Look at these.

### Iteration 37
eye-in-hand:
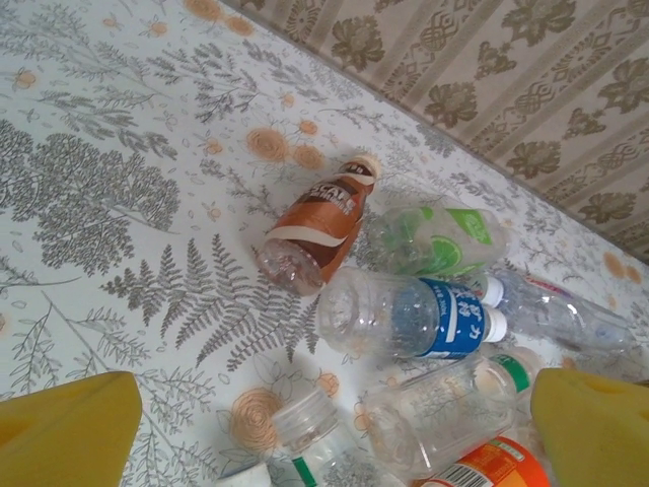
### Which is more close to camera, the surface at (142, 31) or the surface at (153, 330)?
The surface at (153, 330).

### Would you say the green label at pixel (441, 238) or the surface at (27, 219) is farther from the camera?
The green label at pixel (441, 238).

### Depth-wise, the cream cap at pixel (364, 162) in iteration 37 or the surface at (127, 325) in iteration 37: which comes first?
The surface at (127, 325) in iteration 37.


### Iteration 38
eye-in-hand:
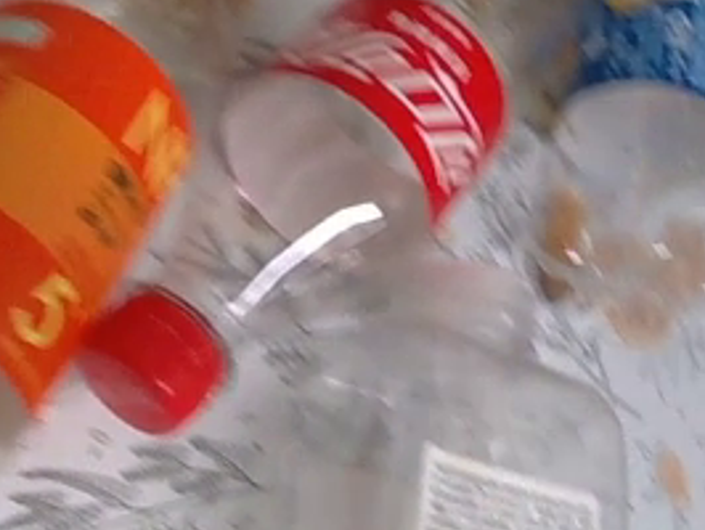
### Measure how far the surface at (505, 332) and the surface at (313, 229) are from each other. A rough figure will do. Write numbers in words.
Sixty-two millimetres.

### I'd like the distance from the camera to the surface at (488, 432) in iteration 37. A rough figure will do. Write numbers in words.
Two hundred eighty-eight millimetres.

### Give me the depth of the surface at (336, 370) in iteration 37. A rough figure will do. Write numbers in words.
Three hundred seven millimetres.

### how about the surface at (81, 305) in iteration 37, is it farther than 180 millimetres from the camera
Yes.

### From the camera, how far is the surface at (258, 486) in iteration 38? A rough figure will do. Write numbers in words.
Two hundred sixty-eight millimetres.

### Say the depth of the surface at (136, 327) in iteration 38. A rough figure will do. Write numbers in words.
Two hundred sixteen millimetres.

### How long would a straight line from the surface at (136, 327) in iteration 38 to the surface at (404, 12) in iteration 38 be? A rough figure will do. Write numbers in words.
One hundred ten millimetres.

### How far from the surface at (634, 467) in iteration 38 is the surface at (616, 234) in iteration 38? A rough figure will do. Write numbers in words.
Eighty millimetres.

